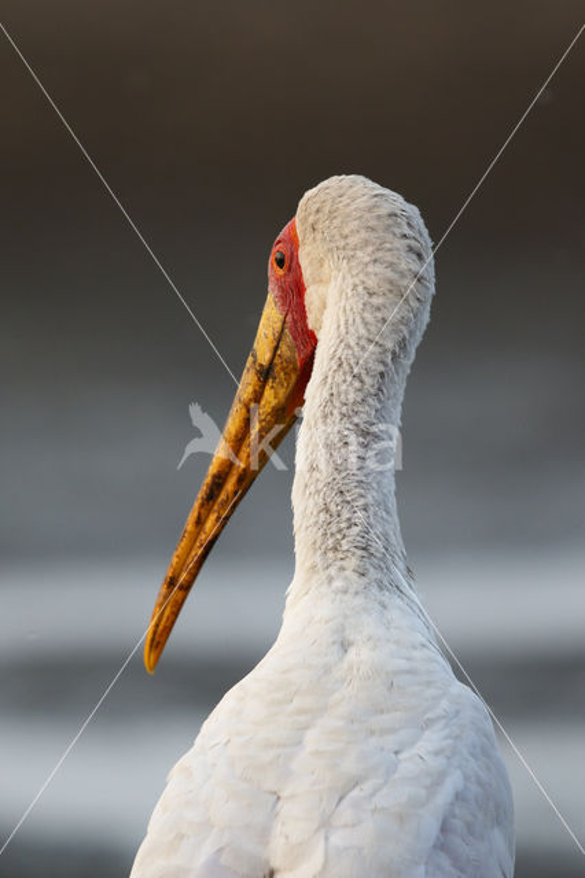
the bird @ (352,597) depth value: 36.6 inches.
